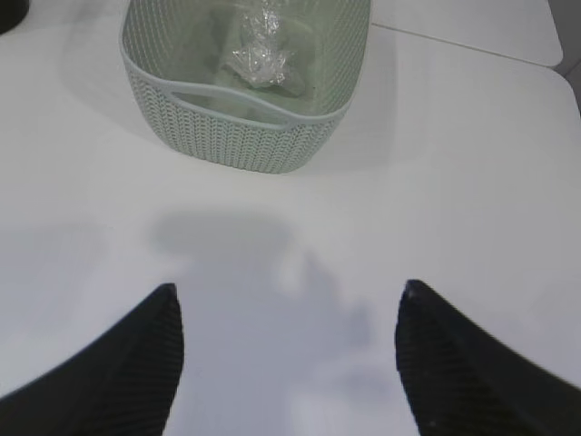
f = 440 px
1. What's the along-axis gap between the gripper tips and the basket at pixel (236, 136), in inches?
7.1 inches forward.
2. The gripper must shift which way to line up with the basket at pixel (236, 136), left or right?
The basket at pixel (236, 136)? left.
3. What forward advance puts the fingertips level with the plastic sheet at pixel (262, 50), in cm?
The plastic sheet at pixel (262, 50) is 27.1 centimeters ahead.
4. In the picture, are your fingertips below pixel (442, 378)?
No.
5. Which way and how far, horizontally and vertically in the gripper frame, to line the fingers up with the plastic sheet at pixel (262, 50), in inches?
The alignment correction needed for the plastic sheet at pixel (262, 50) in the gripper's own frame is 0.6 inches left and 1.4 inches up.
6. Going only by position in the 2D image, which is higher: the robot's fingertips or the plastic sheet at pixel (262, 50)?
In the 2D image, the plastic sheet at pixel (262, 50) appears higher than the robot's fingertips.
